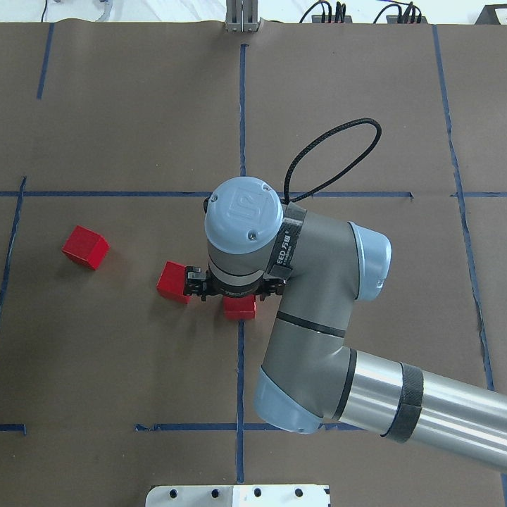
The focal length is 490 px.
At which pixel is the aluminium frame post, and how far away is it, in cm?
(241, 15), 99.0 cm
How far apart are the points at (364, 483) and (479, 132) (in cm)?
66.9
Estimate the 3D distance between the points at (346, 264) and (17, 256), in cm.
61.5
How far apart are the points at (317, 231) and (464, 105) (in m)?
0.650
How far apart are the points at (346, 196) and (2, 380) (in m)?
0.653
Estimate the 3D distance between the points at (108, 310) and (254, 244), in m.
0.427
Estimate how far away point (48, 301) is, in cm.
82.4
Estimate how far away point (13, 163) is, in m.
0.917
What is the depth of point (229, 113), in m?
0.962
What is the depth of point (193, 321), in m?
0.816
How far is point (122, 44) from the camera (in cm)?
102.3
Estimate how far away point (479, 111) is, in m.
0.969
